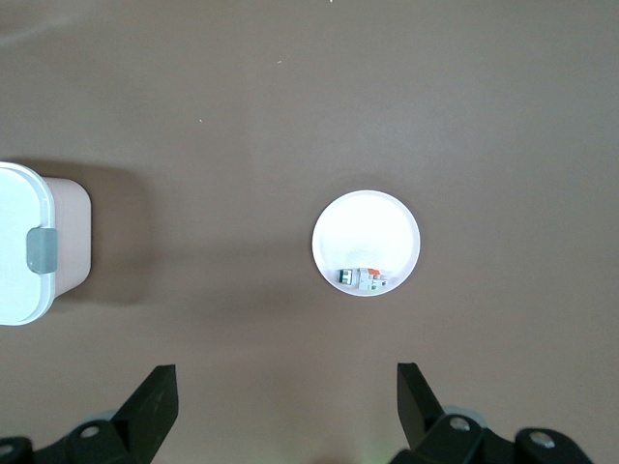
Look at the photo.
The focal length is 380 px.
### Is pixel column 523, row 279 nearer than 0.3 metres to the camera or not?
No

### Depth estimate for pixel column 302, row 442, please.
0.720 metres

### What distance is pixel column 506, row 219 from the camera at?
0.647 metres

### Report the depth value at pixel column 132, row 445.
0.114 metres

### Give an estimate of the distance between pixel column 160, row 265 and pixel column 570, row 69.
0.781 metres

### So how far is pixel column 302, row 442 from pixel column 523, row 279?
0.513 metres

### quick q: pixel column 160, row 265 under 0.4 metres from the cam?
No

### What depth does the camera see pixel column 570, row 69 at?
0.610 metres

